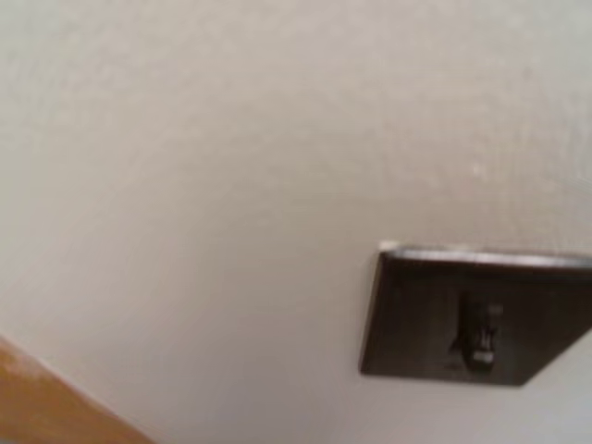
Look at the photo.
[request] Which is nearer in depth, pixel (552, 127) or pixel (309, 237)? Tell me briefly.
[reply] Pixel (552, 127) sits closer.
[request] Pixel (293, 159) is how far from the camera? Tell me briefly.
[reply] The depth is 125 mm.
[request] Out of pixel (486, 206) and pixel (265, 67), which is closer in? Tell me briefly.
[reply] Pixel (265, 67), it seems.
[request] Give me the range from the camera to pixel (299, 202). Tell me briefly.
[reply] About 138 mm from the camera.
